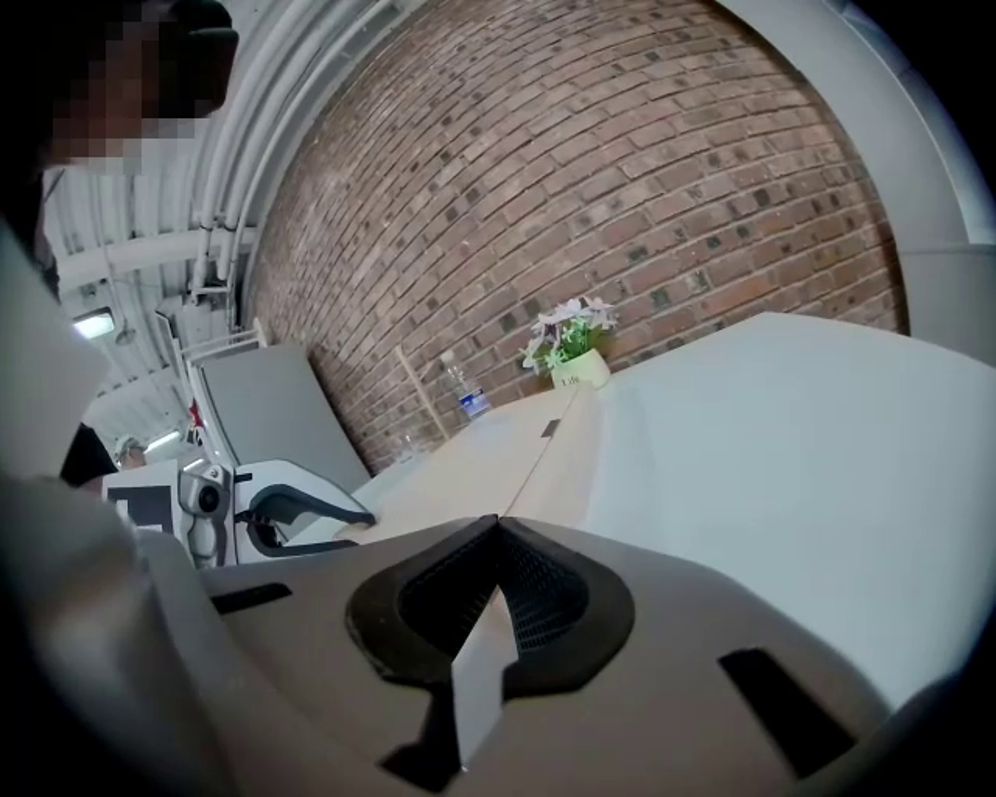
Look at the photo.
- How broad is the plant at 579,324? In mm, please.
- around 101 mm
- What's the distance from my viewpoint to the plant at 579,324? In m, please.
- around 0.43 m
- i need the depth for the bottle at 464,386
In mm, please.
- around 550 mm
